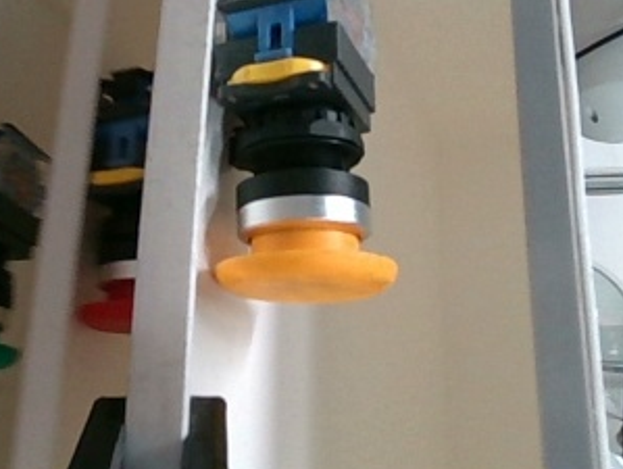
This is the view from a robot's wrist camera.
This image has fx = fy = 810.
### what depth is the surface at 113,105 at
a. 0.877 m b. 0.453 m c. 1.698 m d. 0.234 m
d

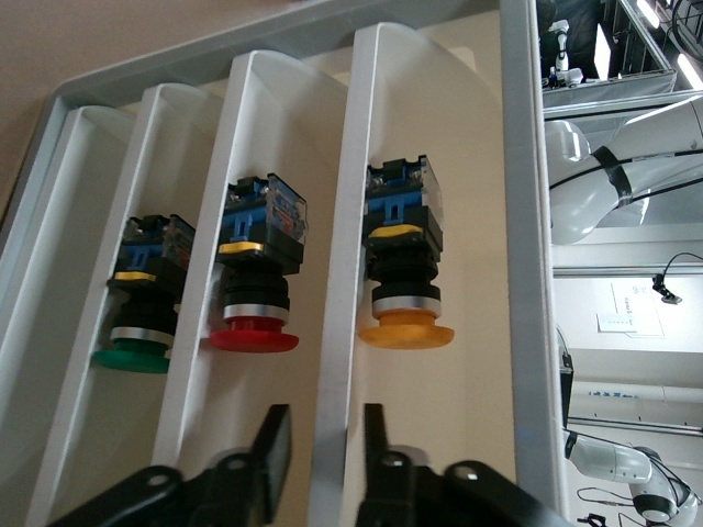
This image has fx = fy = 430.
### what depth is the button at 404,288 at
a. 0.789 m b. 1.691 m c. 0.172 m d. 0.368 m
c

